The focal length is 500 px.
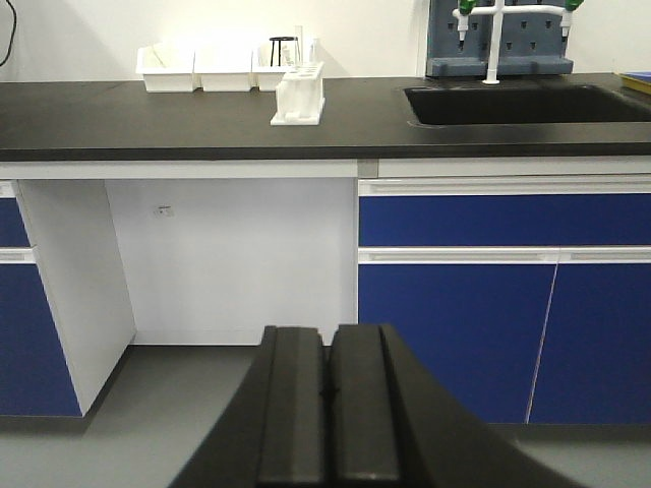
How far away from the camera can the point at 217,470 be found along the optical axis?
0.068 m

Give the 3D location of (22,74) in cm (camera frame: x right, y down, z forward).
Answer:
(-96.7, -49.0, 162.5)

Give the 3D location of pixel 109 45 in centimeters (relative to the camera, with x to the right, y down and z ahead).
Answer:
(-66.8, -56.5, 157.2)

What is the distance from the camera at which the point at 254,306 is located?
1.474 metres

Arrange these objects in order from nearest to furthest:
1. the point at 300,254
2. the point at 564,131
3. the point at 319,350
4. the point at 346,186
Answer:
the point at 319,350
the point at 564,131
the point at 346,186
the point at 300,254

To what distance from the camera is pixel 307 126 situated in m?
1.026

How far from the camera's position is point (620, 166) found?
2.958ft

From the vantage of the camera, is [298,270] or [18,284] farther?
[298,270]

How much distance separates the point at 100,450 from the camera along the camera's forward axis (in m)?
1.218

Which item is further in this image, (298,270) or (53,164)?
(298,270)

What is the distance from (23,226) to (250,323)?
68.1 centimetres

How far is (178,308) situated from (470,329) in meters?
0.859

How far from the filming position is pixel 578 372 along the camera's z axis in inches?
42.81

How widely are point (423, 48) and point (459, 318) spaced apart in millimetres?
869

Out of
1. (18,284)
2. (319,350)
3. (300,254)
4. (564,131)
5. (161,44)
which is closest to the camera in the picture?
(319,350)

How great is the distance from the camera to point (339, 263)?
139.7 cm

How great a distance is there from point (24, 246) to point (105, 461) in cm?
54.2

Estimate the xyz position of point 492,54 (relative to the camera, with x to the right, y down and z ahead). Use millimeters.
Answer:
(453, -470, 1374)

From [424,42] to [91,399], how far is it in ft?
4.428

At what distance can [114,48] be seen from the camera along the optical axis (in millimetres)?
1576

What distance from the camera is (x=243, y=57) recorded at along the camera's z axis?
1554 mm

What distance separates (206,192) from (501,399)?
2.866 ft

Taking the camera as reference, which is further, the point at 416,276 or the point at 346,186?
the point at 346,186
